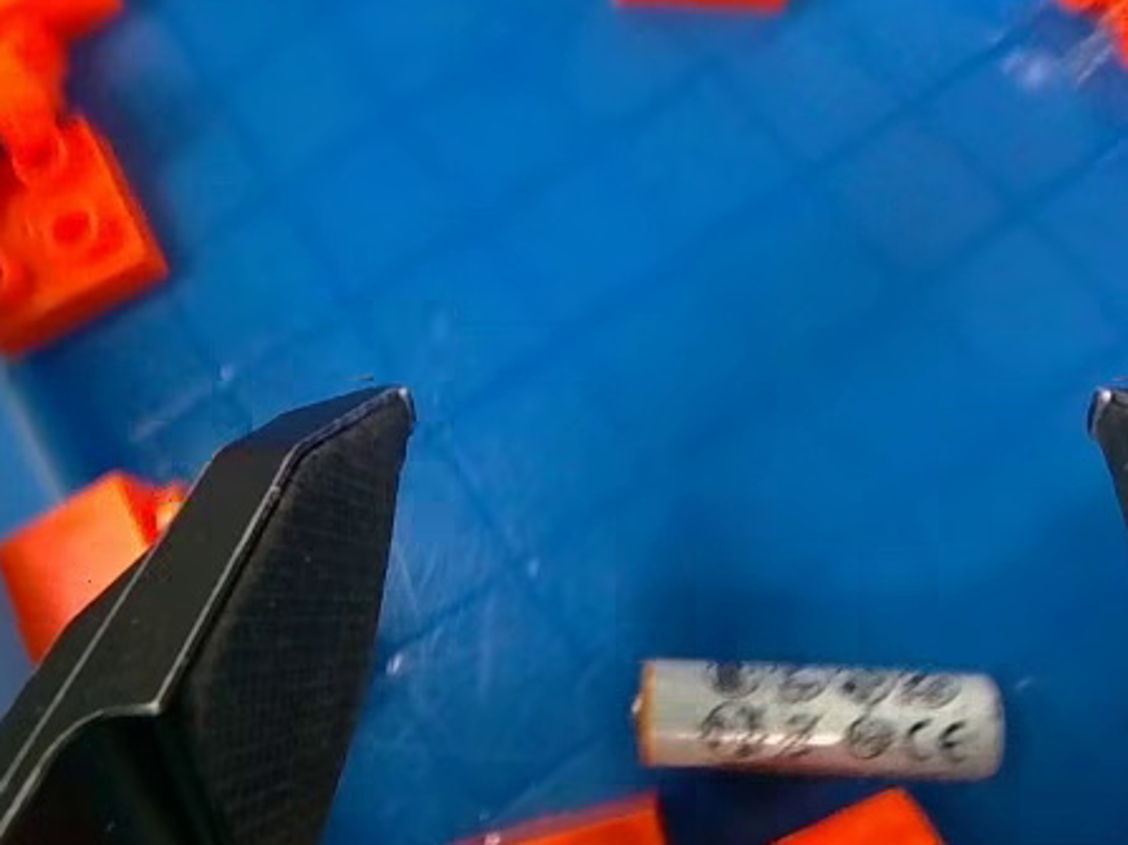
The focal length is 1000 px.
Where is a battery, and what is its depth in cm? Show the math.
Pixel: (816, 717)
Edges: (634, 712), (1004, 729)
Span in pixels = sqrt((1004 - 634)^2 + (729 - 712)^2) = 370 px
Real span: about 4.8 cm
Distance from the camera = focal length * real span / span in pixels = 1000 * 4.8 / 370 = 13.0 cm
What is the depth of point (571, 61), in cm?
17.9
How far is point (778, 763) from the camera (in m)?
0.13
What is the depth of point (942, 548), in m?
0.15
